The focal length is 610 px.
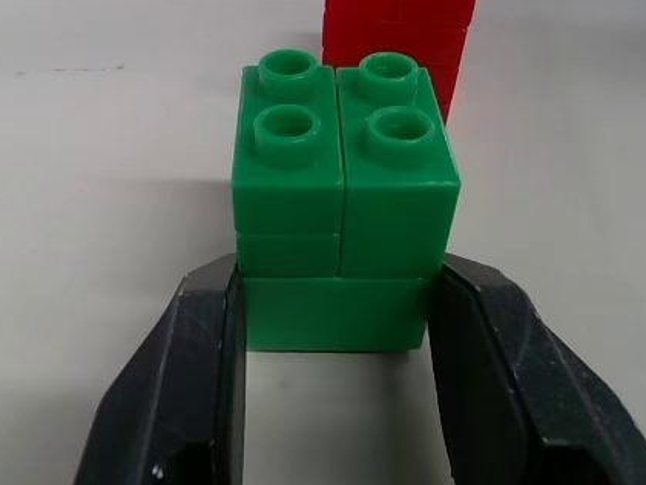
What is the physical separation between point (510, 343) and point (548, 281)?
0.042 m

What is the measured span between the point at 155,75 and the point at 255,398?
0.099 meters

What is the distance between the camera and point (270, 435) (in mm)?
93

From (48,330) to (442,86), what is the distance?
0.099 meters

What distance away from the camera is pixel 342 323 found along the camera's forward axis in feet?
0.350

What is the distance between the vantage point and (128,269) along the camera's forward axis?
114 millimetres

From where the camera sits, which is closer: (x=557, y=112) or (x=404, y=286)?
(x=404, y=286)

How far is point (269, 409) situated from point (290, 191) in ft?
0.116

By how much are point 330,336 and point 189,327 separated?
0.027 meters

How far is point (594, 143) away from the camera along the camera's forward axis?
5.89 inches

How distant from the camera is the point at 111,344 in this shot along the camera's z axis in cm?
10.2

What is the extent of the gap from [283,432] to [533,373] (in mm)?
40

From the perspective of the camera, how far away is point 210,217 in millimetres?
123

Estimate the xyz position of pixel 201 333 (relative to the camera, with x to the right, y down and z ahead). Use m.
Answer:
(-0.016, 0.012, 0.081)

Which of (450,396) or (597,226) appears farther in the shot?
(597,226)

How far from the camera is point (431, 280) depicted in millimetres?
100

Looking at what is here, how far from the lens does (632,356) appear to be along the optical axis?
0.106 m

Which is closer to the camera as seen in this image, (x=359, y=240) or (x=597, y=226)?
(x=359, y=240)

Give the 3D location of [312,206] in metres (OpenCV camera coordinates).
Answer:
(-0.002, -0.005, 0.088)

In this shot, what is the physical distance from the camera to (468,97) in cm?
15.9

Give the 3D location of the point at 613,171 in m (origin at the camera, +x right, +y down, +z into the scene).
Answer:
(0.067, -0.016, 0.143)
